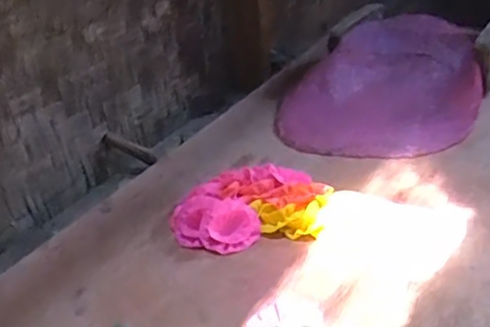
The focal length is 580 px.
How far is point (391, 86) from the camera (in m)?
1.001
